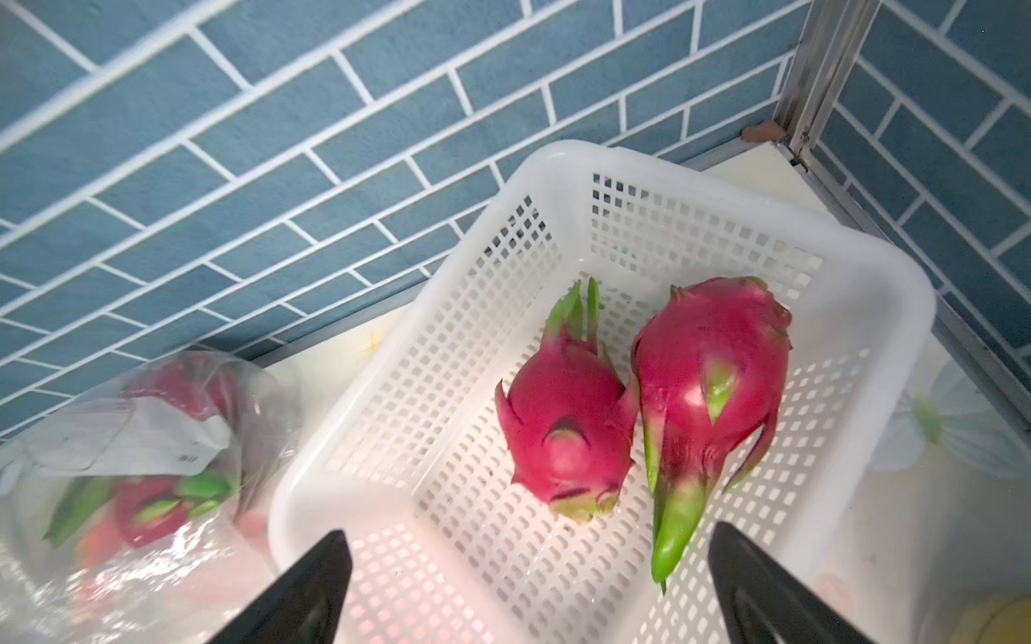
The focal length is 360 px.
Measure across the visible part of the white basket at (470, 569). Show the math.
Real span ~ 27.6 cm
Edges: (391, 334), (826, 543)
Span in pixels = sqrt((826 - 391)**2 + (543 - 334)**2) = 483 px
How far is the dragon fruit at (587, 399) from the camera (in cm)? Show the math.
Real span ~ 9.4 cm
Edges: (498, 419), (637, 389)
Span in pixels = sqrt((637 - 498)**2 + (419 - 389)**2) = 142 px
Distance = focal length * real span / span in pixels = 360 * 9.4 / 142 = 23.8 cm
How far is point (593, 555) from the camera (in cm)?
27.6
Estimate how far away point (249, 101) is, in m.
0.252
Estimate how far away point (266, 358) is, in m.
0.476
